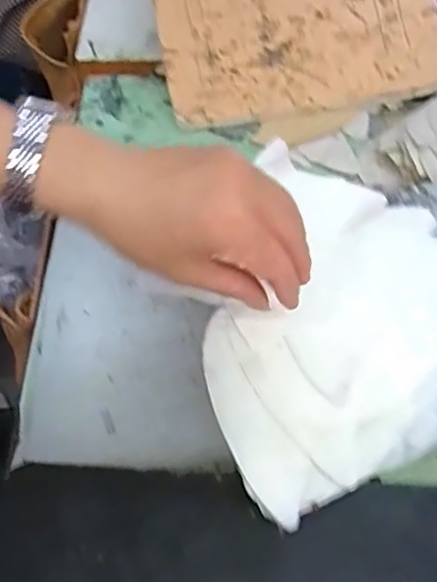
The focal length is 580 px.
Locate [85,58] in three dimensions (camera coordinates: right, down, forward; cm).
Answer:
(-12.9, -22.6, 54.4)

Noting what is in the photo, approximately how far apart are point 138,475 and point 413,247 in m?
0.21

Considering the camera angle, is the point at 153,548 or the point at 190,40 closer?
the point at 153,548

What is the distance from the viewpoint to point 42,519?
0.29 m

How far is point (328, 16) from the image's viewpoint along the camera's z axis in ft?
1.61

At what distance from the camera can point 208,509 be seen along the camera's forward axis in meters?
0.30

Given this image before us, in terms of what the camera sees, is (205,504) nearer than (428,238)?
Yes

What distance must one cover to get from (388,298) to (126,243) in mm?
170

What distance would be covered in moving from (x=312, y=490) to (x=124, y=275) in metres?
0.17

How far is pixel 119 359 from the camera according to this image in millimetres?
341

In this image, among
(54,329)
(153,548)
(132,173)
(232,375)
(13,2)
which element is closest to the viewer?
(132,173)

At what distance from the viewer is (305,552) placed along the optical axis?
28.6 centimetres

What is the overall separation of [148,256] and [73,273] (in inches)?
4.91

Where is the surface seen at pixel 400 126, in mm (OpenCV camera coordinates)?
(151, -137, 475)

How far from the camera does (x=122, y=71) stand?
52.8 centimetres

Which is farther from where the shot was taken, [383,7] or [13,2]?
[13,2]

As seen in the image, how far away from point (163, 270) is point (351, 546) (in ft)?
0.53

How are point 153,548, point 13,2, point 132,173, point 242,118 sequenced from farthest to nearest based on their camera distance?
point 13,2 > point 242,118 > point 153,548 > point 132,173

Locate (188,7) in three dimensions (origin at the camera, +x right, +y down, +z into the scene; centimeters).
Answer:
(-2.6, -24.8, 48.8)

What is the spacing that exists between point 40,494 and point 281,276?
16.2cm

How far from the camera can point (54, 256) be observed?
1.260 ft

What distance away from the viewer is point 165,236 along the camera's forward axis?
0.834 ft

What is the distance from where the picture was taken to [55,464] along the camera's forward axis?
0.30 meters
